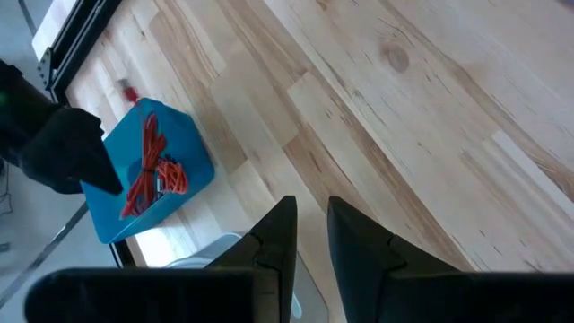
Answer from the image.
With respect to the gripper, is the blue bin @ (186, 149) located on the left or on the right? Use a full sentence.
To line up with the blue bin @ (186, 149), the gripper must shift left.
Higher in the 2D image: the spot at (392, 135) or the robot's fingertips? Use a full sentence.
The spot at (392, 135) is higher in the 2D image.
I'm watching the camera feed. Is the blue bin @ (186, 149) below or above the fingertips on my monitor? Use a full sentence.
In the picture, the blue bin @ (186, 149) is above the fingertips.
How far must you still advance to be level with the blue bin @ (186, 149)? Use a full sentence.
The approach-axis offset between the TCP and the blue bin @ (186, 149) is 0.250 m.
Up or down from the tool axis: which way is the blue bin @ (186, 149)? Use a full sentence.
For pointing at the blue bin @ (186, 149), the required vertical shift in the tool frame is down.
